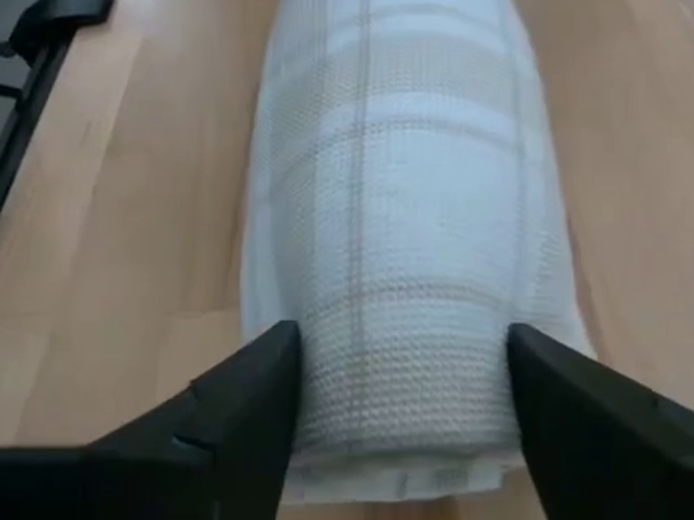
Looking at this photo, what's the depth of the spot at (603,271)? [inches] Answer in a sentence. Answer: It's roughly 6.4 inches from the lens.
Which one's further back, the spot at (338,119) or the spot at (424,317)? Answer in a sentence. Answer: It's the spot at (338,119).
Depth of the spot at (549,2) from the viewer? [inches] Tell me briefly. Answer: Roughly 9.1 inches from the viewpoint.
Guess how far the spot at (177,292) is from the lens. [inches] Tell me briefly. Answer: About 7.5 inches.
